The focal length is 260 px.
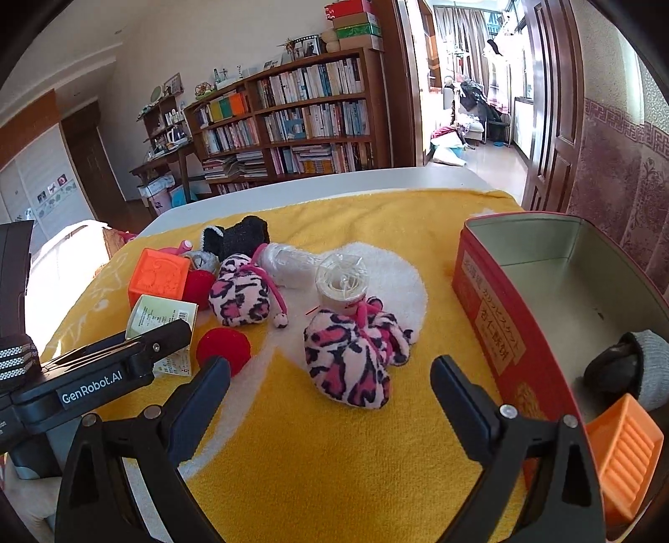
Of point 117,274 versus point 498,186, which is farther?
point 498,186

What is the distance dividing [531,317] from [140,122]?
3631mm

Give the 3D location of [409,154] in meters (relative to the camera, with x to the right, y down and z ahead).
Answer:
(0.482, -0.784, 1.347)

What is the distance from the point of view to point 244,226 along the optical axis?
261 millimetres

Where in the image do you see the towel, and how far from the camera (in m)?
(335, 460), 0.120 m

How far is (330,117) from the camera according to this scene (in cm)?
125.1

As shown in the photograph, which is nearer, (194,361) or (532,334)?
(532,334)

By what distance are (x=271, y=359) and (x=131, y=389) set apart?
10.6cm

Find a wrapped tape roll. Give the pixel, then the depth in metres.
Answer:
(343, 284), 0.174 metres

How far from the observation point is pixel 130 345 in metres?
0.10

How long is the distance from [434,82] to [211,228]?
13.460ft

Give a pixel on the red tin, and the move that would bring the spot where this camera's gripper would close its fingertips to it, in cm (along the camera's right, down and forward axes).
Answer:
[494,318], offset (10.4, -1.5, 1.0)

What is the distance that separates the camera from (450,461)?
0.10 metres

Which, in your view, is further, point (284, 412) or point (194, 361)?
point (194, 361)

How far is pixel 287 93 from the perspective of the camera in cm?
124.2

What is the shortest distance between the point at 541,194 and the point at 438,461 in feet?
4.45

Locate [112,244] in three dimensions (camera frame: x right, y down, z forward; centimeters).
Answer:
(-109.5, -20.8, 93.8)

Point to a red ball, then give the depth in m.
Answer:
[224, 347], 0.161 m

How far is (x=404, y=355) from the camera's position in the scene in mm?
145

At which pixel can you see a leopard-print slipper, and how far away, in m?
(351, 359), 0.131 m

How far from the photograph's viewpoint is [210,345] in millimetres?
160

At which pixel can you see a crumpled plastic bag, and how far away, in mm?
(289, 263), 211 mm

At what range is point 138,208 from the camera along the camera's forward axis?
10.862 ft
